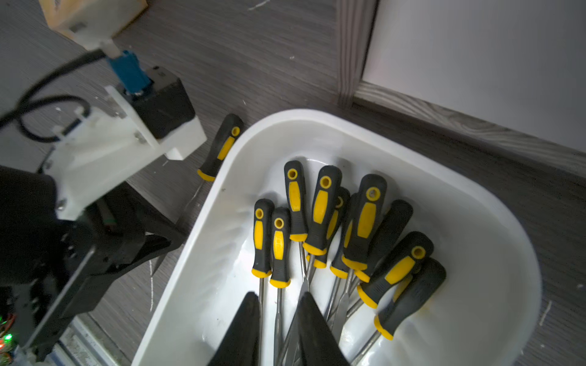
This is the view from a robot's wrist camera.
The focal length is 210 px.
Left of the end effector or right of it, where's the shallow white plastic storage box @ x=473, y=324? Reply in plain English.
Aligning the TCP with the shallow white plastic storage box @ x=473, y=324 requires a shift to the right.

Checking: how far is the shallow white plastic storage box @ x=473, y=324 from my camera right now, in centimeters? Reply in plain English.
The distance between the lens and the shallow white plastic storage box @ x=473, y=324 is 10.3cm.

